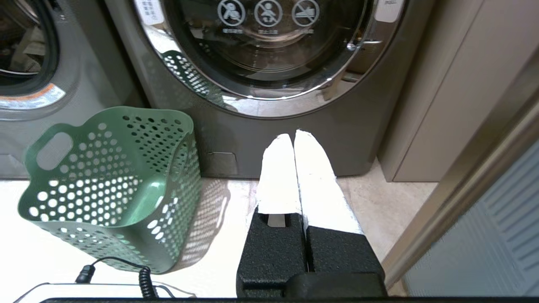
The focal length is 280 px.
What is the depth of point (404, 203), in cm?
88.2
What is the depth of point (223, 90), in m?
0.654
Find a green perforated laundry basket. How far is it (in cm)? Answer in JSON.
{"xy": [113, 201], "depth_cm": 79.5}
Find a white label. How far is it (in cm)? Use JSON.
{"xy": [390, 14], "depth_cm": 53.5}
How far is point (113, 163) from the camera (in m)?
0.798
